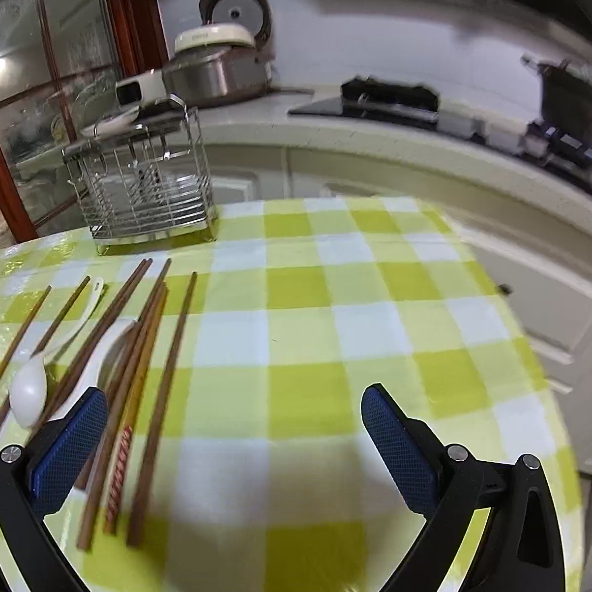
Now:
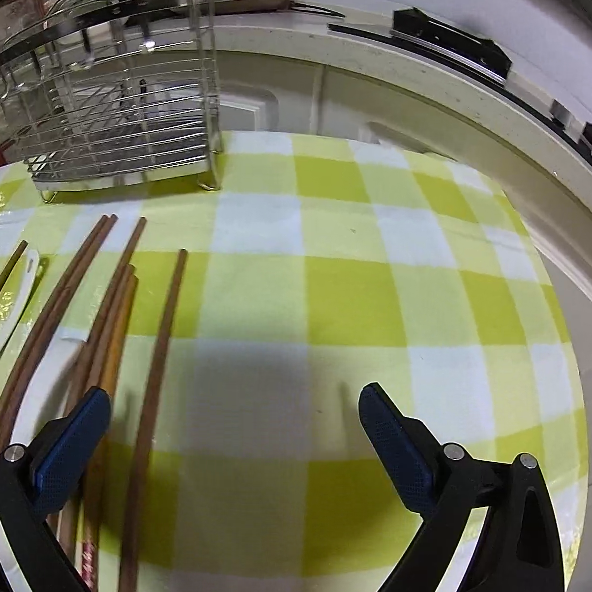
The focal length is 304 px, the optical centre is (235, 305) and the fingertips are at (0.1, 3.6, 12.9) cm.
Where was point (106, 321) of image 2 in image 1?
[150, 309]
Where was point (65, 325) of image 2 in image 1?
[123, 315]
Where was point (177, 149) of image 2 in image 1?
[187, 215]
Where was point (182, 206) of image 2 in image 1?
[193, 251]
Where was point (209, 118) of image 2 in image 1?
[205, 196]
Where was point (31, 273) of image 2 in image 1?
[98, 291]
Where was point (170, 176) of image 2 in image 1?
[184, 232]
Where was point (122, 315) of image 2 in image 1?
[159, 306]
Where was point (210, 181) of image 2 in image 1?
[209, 236]
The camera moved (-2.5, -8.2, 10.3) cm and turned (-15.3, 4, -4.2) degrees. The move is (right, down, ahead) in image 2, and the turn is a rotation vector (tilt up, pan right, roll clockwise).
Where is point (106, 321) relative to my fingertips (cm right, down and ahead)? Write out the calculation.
Match in image 1: (150, 309)
Lens distortion: small
Corrected for the turn = (150, 309) rotated by (15.3, -4, 4.2) degrees = (126, 218)
Parallax in y = 218 - 321 = -103 px
Pixels from centre = 218 - 305 = -87 px
Depth = (focal length * move down - pixels from centre * move ahead) / parallax = (304 * (-8.2) - (-87) * 10.3) / (-103) = (-2492.8 - (-896.1)) / (-103) = -1596.7 / (-103) = 15.5 cm
Right of the camera: about -7.0 cm
Down from the camera: about 0.9 cm
Offset = (right, down, depth) - fingertips = (-7.0, 0.9, 15.5) - (0.1, 3.6, 12.9) = (-7.1, -2.7, 2.6) cm
Would the fingertips close on that exact spot? no
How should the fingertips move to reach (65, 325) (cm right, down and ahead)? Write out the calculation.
Match in image 1: (123, 315)
Lens distortion: significant, but it mostly cancels in the depth
Corrected for the turn = (123, 315) rotated by (15.3, -4, 4.2) degrees = (97, 222)
Parallax in y = 222 - 325 = -103 px
Pixels from centre = 222 - 305 = -83 px
Depth = (focal length * move down - pixels from centre * move ahead) / parallax = (304 * (-8.2) - (-83) * 10.3) / (-103) = (-2492.8 - (-854.9)) / (-103) = -1637.9 / (-103) = 15.9 cm
Right of the camera: about -10.1 cm
Down from the camera: about 1.2 cm
Offset = (right, down, depth) - fingertips = (-10.1, 1.2, 15.9) - (0.1, 3.6, 12.9) = (-10.2, -2.4, 3.0) cm
Would the fingertips close on that exact spot? no
